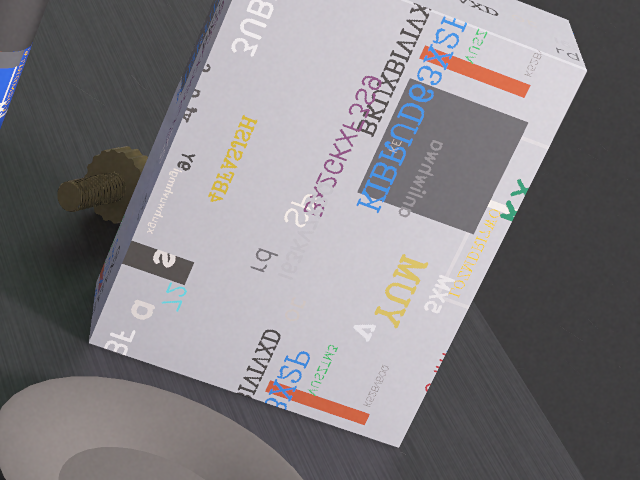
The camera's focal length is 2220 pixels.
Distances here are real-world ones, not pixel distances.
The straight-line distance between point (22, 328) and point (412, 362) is 18.1 cm.
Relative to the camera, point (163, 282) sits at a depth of 100.8 cm.
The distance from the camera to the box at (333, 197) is 99.2 cm.
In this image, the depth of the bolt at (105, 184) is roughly 111.4 cm.
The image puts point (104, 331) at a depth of 101.9 cm.
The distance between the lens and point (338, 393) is 103.7 cm.
